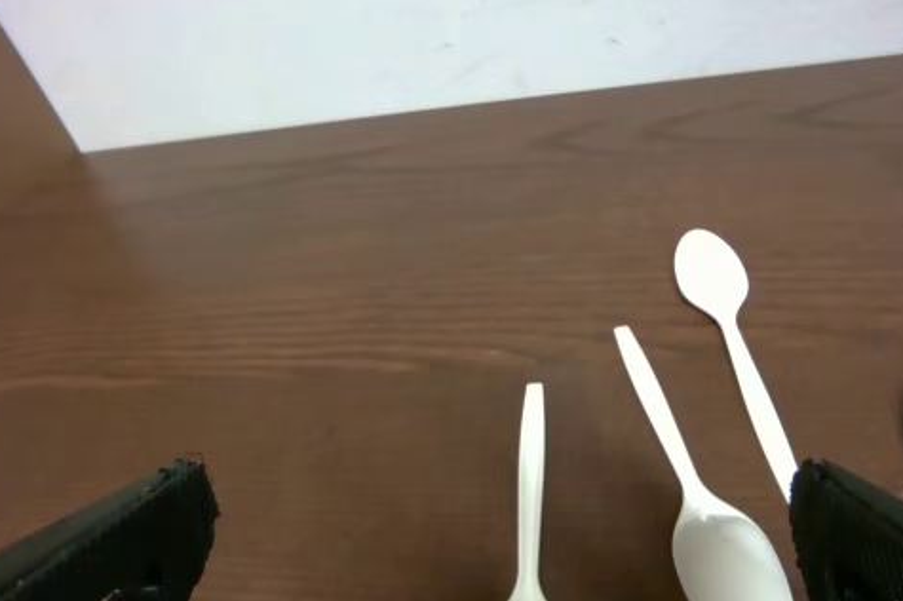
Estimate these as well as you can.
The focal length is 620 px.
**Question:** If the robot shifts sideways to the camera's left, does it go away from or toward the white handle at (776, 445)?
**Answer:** away from

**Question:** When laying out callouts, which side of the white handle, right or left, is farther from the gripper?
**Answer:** right

